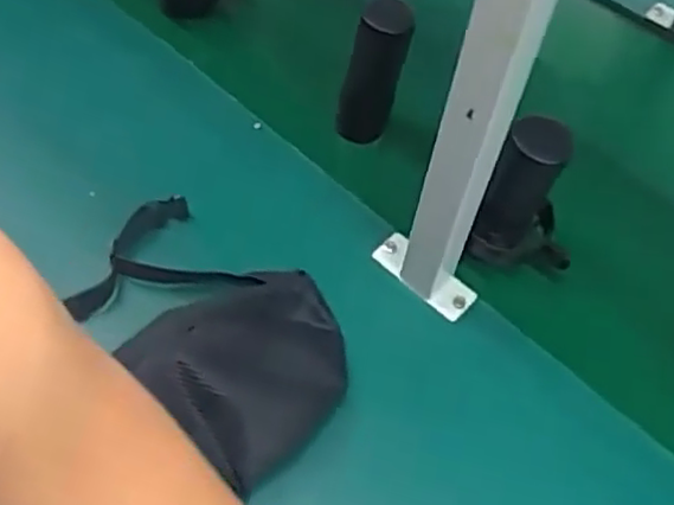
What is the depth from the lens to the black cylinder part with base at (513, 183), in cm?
69.6
